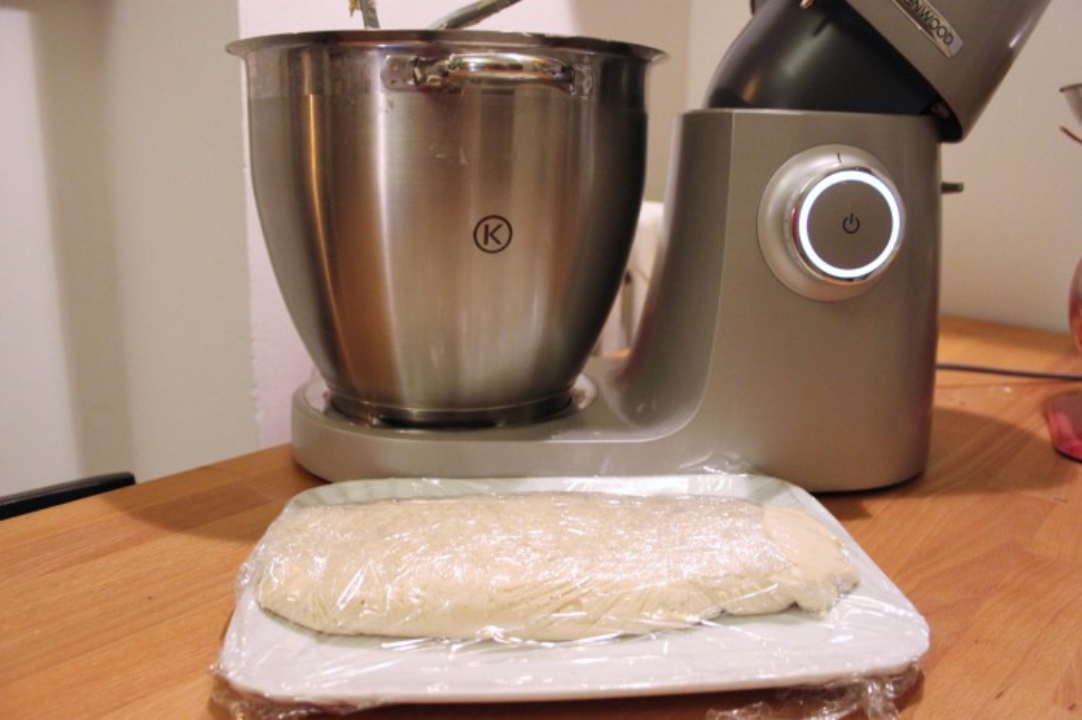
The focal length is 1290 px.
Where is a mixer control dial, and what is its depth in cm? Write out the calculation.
Position in the image: (830, 223)
Opposite edges: (812, 297), (850, 147)
Span in pixels = √((850 − 812)² + (297 − 147)²) = 155 px
Real span ≈ 8.8 cm
Distance = focal length × real span ÷ span in pixels = 1290 × 8.8 ÷ 155 = 73.2 cm
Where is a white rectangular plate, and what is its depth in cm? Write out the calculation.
Position in the image: (583, 666)
Opposite edges: (224, 648), (917, 617)
Span in pixels = √((917 − 224)² + (648 − 617)²) = 694 px
Real span ≈ 31.3 cm
Distance = focal length × real span ÷ span in pixels = 1290 × 31.3 ÷ 694 = 58.2 cm
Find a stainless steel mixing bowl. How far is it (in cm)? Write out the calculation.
Position in the image: (445, 210)
Opposite edges: (390, 31), (513, 421)
Span in pixels = √((513 − 390)² + (421 − 31)²) = 409 px
Real span ≈ 23.0 cm
Distance = focal length × real span ÷ span in pixels = 1290 × 23.0 ÷ 409 = 72.5 cm
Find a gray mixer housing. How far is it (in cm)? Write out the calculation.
Position in the image: (725, 332)
Opposite edges: (322, 476), (939, 235)
Span in pixels = √((939 − 322)² + (476 − 235)²) = 662 px
Real span ≈ 39.3 cm
Distance = focal length × real span ÷ span in pixels = 1290 × 39.3 ÷ 662 = 76.6 cm
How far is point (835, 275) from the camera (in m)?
0.74
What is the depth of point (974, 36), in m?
0.73
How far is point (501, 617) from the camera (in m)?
0.60
